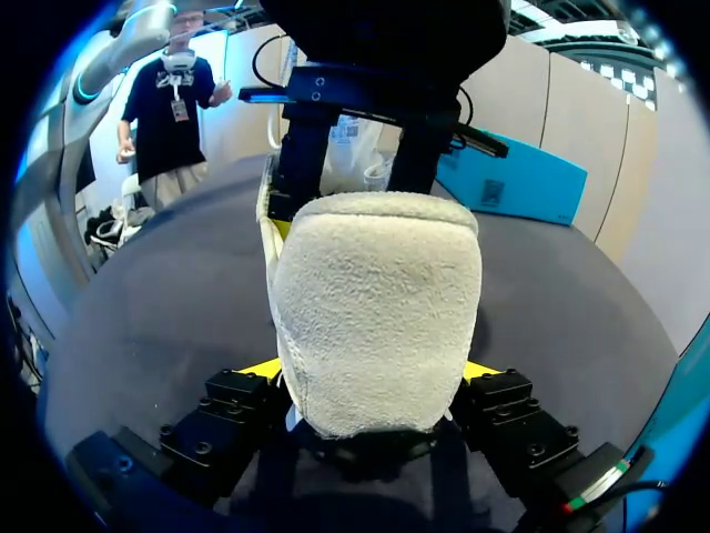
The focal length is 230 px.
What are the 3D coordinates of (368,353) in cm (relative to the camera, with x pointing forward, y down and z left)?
(6.0, 2.1, 0.0)

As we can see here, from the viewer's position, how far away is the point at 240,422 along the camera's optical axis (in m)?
0.050

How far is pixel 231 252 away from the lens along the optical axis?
23.4 cm

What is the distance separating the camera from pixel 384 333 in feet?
0.193

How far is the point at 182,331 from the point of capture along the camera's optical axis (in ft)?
0.471

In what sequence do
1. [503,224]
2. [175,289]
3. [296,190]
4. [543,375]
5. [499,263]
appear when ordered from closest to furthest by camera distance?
[296,190] → [543,375] → [175,289] → [499,263] → [503,224]

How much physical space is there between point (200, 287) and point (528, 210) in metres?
0.519

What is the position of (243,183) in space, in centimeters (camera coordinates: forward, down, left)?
(44.8, -20.4, 29.0)

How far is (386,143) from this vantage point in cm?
147.8

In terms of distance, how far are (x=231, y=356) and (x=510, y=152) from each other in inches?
17.37

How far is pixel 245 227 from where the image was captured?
11.15 inches

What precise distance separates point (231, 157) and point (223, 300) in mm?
2068

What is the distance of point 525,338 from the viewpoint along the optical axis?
0.159 metres

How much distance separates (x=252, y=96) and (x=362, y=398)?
0.138 m

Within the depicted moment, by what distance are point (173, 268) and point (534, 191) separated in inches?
22.51

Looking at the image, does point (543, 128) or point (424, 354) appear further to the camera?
point (543, 128)

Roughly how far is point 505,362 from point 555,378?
0.166 feet

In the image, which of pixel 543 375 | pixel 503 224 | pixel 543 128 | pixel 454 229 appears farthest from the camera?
pixel 543 128

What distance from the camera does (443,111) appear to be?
0.079 metres

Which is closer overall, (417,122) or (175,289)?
(417,122)

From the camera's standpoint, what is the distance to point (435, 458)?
3.70 inches

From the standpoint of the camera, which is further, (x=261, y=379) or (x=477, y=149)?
(x=477, y=149)

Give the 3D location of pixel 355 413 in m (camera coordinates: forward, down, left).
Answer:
(0.061, 0.042, 0.005)
